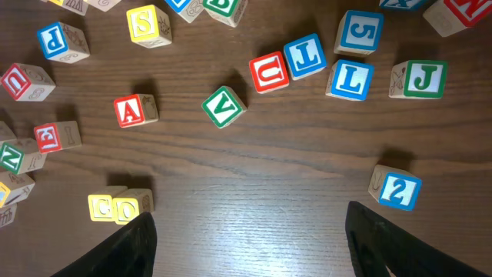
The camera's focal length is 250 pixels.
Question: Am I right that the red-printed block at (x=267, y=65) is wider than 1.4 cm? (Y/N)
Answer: Y.

